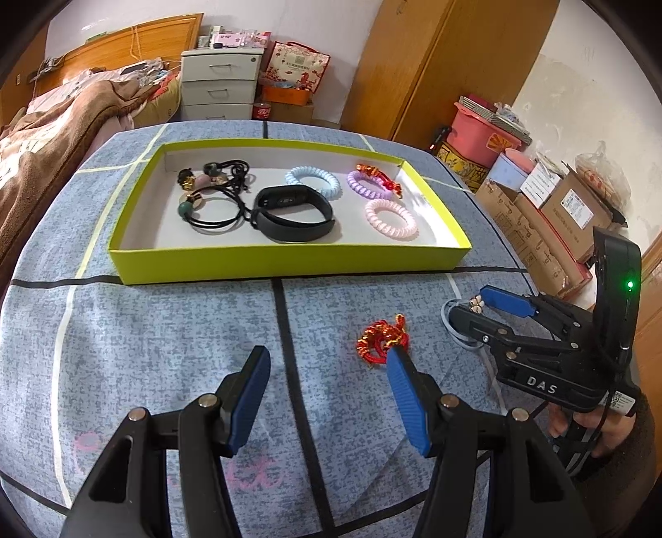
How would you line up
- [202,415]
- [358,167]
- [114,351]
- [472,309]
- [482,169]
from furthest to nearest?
[482,169] > [358,167] > [472,309] > [114,351] > [202,415]

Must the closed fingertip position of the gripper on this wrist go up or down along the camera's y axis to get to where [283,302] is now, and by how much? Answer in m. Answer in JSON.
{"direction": "up", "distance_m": 0.024}

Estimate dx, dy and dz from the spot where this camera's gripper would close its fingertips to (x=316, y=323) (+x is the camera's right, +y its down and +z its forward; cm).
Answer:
(-0.6, -1.1, 2.5)

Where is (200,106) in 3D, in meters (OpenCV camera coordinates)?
(-0.627, -0.882, 0.908)

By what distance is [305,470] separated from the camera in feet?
0.33

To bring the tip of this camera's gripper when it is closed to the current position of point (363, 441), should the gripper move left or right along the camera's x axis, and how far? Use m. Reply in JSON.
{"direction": "right", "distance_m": 0.020}

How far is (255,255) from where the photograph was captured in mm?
142

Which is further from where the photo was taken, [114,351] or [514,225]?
[514,225]

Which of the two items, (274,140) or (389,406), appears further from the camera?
(274,140)

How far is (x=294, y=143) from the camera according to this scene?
0.23 metres

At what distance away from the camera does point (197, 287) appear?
0.15 meters

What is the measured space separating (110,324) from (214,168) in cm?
16.4

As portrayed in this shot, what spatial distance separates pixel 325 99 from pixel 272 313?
5.925 feet

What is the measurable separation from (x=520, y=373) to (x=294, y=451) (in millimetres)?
134

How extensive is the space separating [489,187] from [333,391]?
0.77m

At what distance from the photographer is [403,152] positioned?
370 millimetres

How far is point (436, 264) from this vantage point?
0.20 meters

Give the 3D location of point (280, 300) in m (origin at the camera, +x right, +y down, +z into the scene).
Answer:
(-0.029, 0.010, 0.158)

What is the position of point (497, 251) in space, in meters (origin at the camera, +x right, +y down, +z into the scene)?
(0.222, -0.044, 0.276)

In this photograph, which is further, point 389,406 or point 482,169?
point 482,169

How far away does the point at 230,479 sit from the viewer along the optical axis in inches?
3.57

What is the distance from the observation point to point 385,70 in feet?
2.95

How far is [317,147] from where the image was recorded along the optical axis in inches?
9.56

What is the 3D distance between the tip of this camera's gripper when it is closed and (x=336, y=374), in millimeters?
19

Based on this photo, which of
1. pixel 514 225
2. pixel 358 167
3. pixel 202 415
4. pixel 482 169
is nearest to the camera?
pixel 202 415

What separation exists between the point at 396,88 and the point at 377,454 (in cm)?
123.7

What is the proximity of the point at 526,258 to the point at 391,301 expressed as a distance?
614mm
